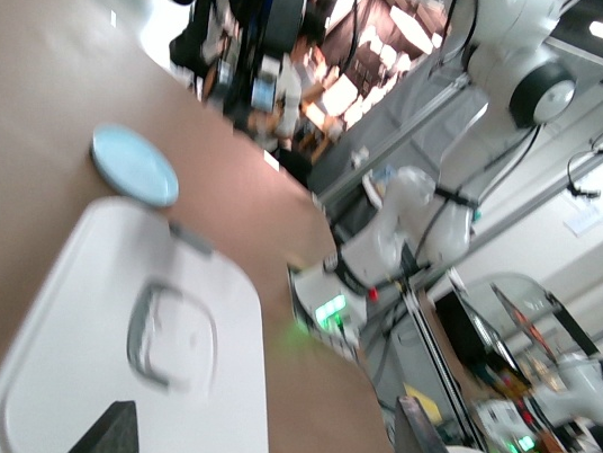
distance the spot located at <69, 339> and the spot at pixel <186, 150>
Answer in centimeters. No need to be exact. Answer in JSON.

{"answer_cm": 83}

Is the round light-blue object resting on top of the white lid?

No, it's on the table.

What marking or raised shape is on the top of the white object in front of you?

It has a rounded, handle-like outline with a grey edge on its smooth white surface.

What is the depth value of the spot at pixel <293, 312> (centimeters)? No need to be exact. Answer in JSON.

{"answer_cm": 98}

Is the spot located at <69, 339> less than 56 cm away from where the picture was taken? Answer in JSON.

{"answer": true}

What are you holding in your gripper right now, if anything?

Nothing that can be seen.

